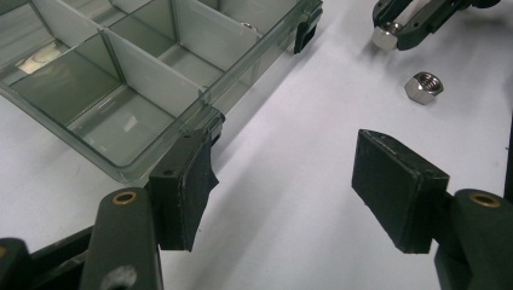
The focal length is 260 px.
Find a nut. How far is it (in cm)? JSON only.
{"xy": [425, 87], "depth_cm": 18.6}
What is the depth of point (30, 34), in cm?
17.2
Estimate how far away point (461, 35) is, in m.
0.246
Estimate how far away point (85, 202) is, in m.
0.130
